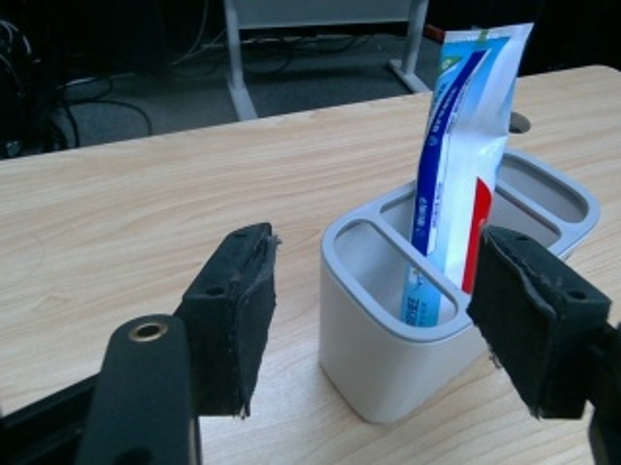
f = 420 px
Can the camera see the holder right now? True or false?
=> True.
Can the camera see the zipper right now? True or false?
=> False.
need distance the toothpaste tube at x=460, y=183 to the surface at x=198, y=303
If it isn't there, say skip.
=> 17.2 centimeters.
